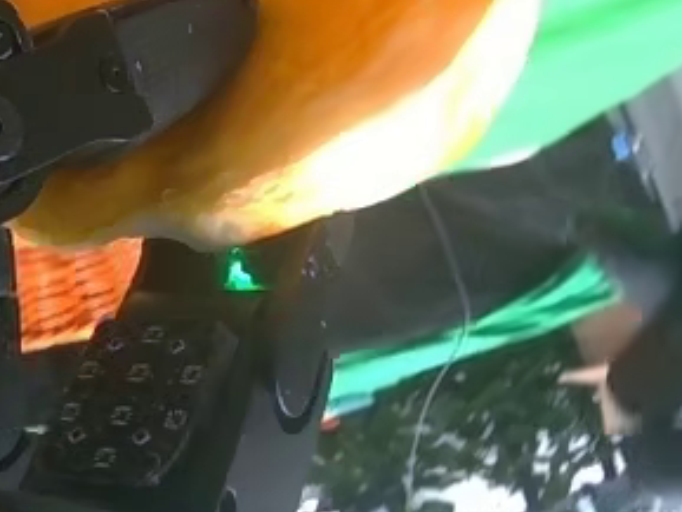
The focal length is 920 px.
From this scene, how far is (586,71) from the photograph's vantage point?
588 millimetres

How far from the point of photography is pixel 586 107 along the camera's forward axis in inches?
26.19

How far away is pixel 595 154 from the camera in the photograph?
3.998ft

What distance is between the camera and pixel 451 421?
14.925ft

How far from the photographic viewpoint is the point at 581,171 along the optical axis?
1196 millimetres

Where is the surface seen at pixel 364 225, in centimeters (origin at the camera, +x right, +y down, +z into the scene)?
(2.4, -3.3, 103.9)

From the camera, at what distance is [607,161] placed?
1.225 meters

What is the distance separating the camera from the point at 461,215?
1107mm

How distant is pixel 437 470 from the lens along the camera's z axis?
4.632 m

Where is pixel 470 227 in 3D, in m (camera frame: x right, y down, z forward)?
(0.147, -0.031, 1.108)

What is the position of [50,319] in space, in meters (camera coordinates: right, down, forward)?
(-0.130, 0.028, 0.397)

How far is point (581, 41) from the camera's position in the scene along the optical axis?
1.754ft
